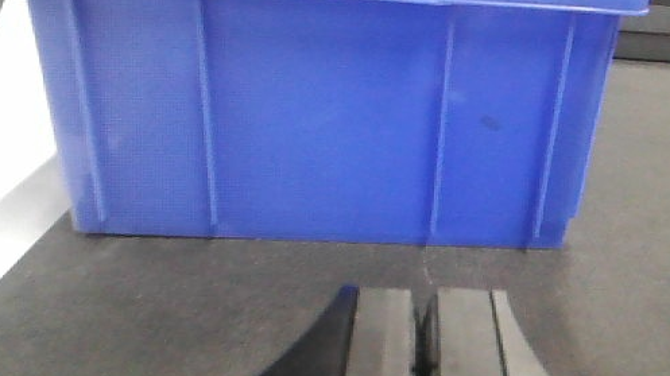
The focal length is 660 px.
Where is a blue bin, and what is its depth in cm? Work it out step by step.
Position in the image: (268, 76)
Edges: (43, 68), (603, 86)
Apparent size = √((603 - 43)² + (86 - 68)²) = 560 px
Physical size ≈ 31.6 cm
Depth = focal length · physical size / apparent size = 660 · 31.6 / 560 = 37.2 cm
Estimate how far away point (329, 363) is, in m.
0.096
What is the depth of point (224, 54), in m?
0.369
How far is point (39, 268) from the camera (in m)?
0.377
